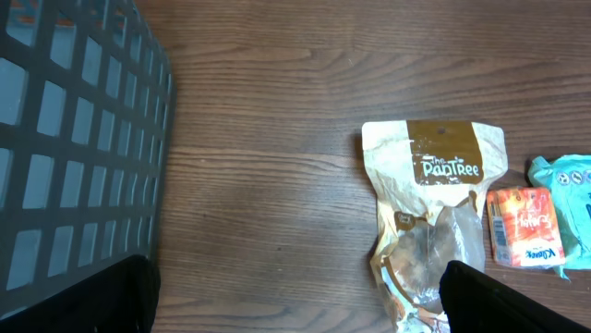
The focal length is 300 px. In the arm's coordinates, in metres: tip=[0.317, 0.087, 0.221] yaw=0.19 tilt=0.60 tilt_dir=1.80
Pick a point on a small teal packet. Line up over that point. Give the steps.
Small teal packet: pixel (563, 176)
Where the gripper would land: (301, 229)
Gap right in the image ≈ 0.264 m
Gap up in the image ≈ 0.056 m
Image right, in the arm's axes = (cos(yaw), sin(yaw)) = (cos(0.19), sin(0.19)) = (0.982, 0.189)
Image up, in the arm's axes = (-sin(yaw), cos(yaw)) = (-0.189, 0.982)
Move = gap right × image right + gap up × image up = 0.264 × (0.982, 0.189) + 0.056 × (-0.189, 0.982) = (0.249, 0.105) m
New position = tip + move = (0.317, 0.087) + (0.249, 0.105) = (0.566, 0.192) m
Distance to move = √(0.249² + 0.105²) = 0.270 m
Already lined up (within 0.02 m)? 0.270 ≥ 0.02, so no
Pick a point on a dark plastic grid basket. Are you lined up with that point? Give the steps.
Dark plastic grid basket: pixel (89, 89)
Where the gripper would land: (301, 229)
Gap right in the image ≈ -0.124 m
Gap up in the image ≈ 0.090 m
Image right, in the arm's axes = (cos(yaw), sin(yaw)) = (cos(0.19), sin(0.19)) = (0.982, 0.189)
Image up, in the arm's axes = (-sin(yaw), cos(yaw)) = (-0.189, 0.982)
Move = gap right × image right + gap up × image up = -0.124 × (0.982, 0.189) + 0.090 × (-0.189, 0.982) = (-0.139, 0.065) m
New position = tip + move = (0.317, 0.087) + (-0.139, 0.065) = (0.178, 0.152) m
Distance to move = √((-0.139)² + 0.065²) = 0.153 m
Lined up (within 0.02 m)? 0.153 ≥ 0.02, so no
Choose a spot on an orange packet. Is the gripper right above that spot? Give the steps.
Orange packet: pixel (522, 214)
Where the gripper would land: (301, 229)
Gap right in the image ≈ 0.217 m
Gap up in the image ≈ 0.018 m
Image right, in the arm's axes = (cos(yaw), sin(yaw)) = (cos(0.19), sin(0.19)) = (0.982, 0.189)
Image up, in the arm's axes = (-sin(yaw), cos(yaw)) = (-0.189, 0.982)
Move = gap right × image right + gap up × image up = 0.217 × (0.982, 0.189) + 0.018 × (-0.189, 0.982) = (0.210, 0.059) m
New position = tip + move = (0.317, 0.087) + (0.210, 0.059) = (0.527, 0.146) m
Distance to move = √(0.210² + 0.059²) = 0.218 m
Lined up (within 0.02 m)? 0.218 ≥ 0.02, so no
